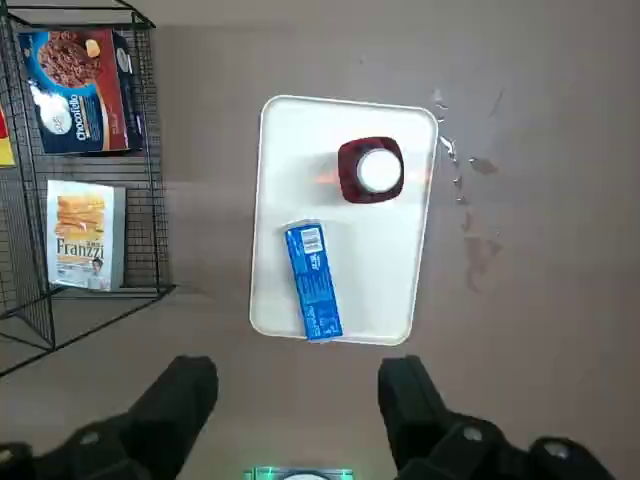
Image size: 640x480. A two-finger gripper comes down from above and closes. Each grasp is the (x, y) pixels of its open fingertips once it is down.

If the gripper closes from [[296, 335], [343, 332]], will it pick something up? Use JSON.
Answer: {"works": false, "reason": "off_balance"}

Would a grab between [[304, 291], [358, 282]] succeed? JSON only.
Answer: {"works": false, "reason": "finger_hits_object"}

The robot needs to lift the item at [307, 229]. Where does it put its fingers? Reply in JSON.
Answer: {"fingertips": [[290, 283], [338, 274]]}

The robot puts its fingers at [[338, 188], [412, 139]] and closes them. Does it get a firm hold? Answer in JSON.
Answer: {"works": true}

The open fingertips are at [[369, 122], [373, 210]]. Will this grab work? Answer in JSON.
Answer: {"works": true}

